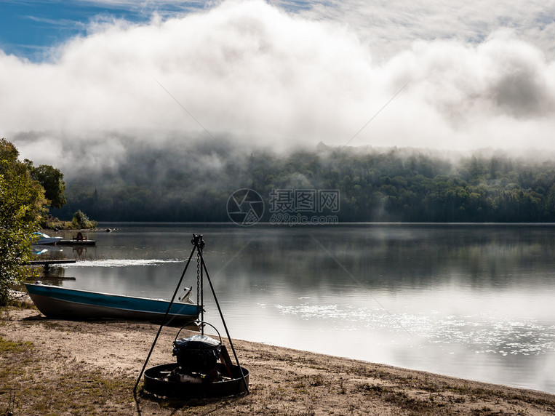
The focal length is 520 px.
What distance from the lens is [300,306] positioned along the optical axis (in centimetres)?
3729

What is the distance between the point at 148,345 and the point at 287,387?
783cm

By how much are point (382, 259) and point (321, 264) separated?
13668 mm

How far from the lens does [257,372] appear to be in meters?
16.5

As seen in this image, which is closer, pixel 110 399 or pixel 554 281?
pixel 110 399

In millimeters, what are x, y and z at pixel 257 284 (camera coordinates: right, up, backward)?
(-1957, -7331, -49807)

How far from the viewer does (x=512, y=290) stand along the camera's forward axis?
46589mm

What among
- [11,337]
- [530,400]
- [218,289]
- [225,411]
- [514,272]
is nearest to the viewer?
[225,411]

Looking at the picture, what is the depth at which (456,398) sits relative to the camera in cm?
1438

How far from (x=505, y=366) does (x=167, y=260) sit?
57177 mm

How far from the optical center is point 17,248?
26.1 m

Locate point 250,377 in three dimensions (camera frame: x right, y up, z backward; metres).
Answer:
(-0.81, -5.12, -15.58)

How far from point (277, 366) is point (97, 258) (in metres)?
61.0

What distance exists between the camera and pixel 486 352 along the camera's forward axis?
24226 millimetres

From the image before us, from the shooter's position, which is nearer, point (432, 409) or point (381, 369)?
point (432, 409)

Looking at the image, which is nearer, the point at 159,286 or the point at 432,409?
the point at 432,409

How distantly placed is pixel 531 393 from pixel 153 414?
40.6ft

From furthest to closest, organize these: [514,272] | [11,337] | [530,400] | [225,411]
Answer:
[514,272] → [11,337] → [530,400] → [225,411]

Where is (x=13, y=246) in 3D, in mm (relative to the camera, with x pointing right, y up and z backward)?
(-13194, -1949, -25989)

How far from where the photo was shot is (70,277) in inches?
2004

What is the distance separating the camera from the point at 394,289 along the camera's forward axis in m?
47.1

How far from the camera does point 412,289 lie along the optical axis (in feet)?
155

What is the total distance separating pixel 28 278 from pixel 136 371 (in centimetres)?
3662
